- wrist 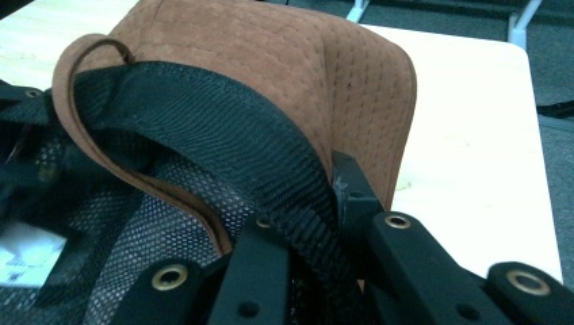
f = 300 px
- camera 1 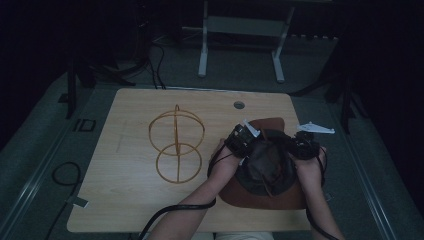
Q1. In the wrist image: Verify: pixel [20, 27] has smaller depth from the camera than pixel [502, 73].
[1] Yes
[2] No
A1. 2

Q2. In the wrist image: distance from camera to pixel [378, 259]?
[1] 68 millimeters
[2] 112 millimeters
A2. 1

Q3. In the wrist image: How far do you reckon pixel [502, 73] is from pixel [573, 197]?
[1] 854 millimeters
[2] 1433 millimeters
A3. 1

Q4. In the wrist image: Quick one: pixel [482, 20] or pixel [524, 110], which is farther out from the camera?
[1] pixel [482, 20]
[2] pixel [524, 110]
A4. 1

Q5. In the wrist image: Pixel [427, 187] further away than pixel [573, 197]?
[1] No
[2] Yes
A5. 1

